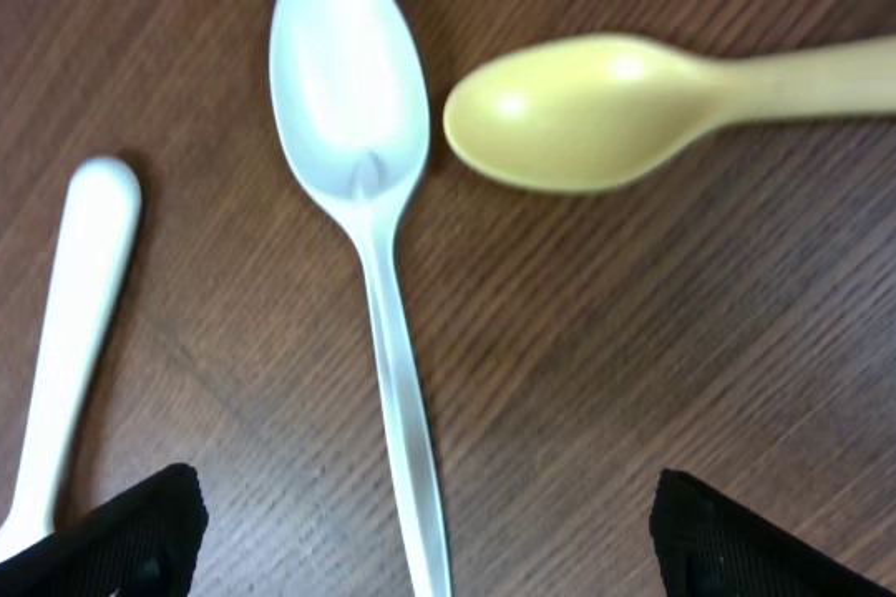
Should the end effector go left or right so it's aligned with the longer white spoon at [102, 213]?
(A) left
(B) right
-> (A)
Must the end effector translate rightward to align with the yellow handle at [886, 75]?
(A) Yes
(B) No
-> (A)
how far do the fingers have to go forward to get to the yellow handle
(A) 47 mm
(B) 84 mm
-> (A)
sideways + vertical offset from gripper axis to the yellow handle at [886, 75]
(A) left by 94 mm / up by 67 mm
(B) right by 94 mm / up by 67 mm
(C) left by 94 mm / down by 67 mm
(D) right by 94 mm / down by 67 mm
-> (B)
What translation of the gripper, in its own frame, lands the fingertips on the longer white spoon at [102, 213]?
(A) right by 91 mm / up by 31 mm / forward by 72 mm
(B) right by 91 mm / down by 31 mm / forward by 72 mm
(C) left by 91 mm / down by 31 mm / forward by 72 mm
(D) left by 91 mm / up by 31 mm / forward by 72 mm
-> (D)
